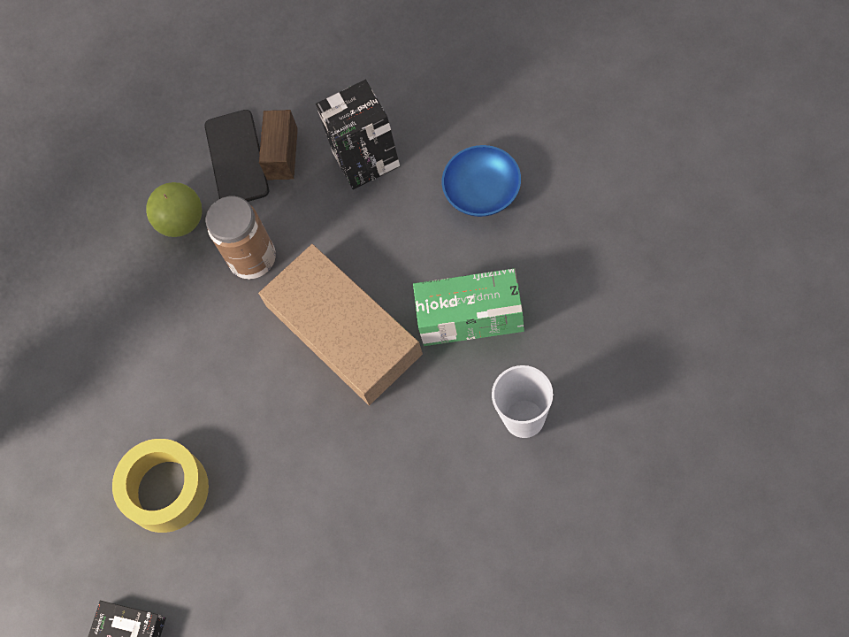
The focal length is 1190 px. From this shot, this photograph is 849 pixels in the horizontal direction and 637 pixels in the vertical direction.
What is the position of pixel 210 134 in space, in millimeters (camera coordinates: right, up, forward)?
(-310, 267, 1729)

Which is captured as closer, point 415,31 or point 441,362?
point 441,362

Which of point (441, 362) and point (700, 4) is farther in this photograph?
point (700, 4)

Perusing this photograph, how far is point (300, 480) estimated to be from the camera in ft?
5.02

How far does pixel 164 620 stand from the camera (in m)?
1.48

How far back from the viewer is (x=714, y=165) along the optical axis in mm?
1635

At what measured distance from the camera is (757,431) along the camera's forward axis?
1492mm

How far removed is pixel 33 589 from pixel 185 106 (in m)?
0.72

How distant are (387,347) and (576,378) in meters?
0.25

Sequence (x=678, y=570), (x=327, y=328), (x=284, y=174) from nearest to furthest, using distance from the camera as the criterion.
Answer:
(x=678, y=570), (x=327, y=328), (x=284, y=174)

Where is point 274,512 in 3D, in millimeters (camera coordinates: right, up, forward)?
(-191, -248, 1519)

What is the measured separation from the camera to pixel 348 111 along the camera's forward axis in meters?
1.57

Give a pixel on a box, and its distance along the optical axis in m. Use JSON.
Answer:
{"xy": [341, 324], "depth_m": 1.553}

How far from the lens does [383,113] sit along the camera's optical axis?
1.56 m

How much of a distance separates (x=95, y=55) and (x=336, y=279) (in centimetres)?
56.9

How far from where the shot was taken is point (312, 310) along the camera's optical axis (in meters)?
1.56

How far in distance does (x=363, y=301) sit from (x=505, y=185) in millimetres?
267

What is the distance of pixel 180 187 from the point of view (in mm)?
1639
